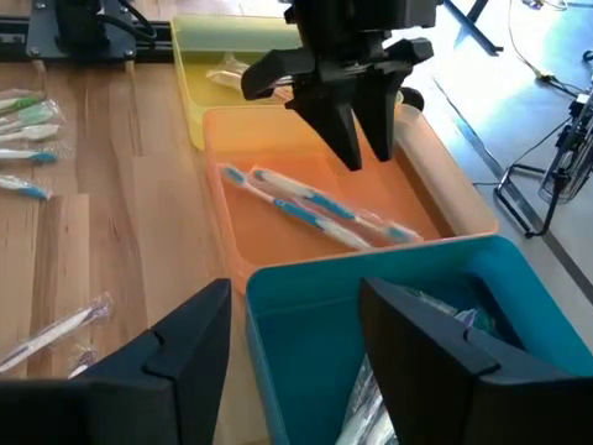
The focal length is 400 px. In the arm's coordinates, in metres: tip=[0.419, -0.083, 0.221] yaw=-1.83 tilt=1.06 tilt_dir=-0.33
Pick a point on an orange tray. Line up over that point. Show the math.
Orange tray: at (441, 204)
Going straight down, the gripper lands: below the picture
Gap right in the picture ~ 0.213 m
Gap up in the picture ~ 0.243 m
Picture right, in the arm's axes = (cos(yaw), sin(yaw)) = (cos(-1.83), sin(-1.83)) = (-0.256, -0.967)
Picture up, in the arm's axes = (-sin(yaw), cos(yaw)) = (0.967, -0.256)
Move = gap right * picture right + gap up * picture up = 0.213 * (-0.256, -0.967) + 0.243 * (0.967, -0.256) = (0.180, -0.268) m
Goal = tip + move = (0.419, -0.083) + (0.180, -0.268) = (0.599, -0.351) m
Length of the move = sqrt(0.180**2 + (-0.268)**2) = 0.323 m
Lined up already (within 0.02 m)? 0.323 >= 0.02, so no
